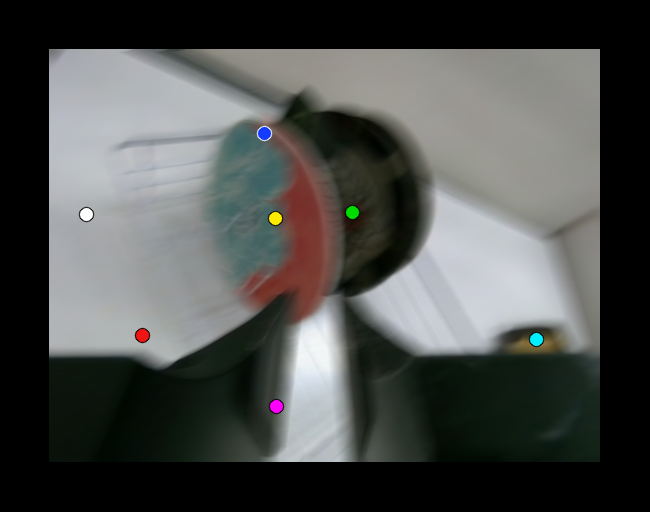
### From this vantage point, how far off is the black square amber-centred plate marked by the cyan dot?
About 66.2 centimetres from the camera.

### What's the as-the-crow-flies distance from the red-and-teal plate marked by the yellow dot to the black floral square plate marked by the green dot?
It's about 8.1 centimetres.

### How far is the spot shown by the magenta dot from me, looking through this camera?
The camera is 10.4 centimetres from the spot shown by the magenta dot.

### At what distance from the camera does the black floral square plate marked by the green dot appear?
It's about 35.1 centimetres away.

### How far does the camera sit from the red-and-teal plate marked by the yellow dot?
The depth is 35.2 centimetres.

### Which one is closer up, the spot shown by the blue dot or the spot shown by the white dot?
The spot shown by the blue dot is in front.

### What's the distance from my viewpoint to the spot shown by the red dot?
It's 36.5 centimetres away.

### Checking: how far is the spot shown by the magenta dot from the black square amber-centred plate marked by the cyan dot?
Looks like 71.5 centimetres.

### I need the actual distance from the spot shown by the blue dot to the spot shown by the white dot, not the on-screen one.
I get 24.3 centimetres.

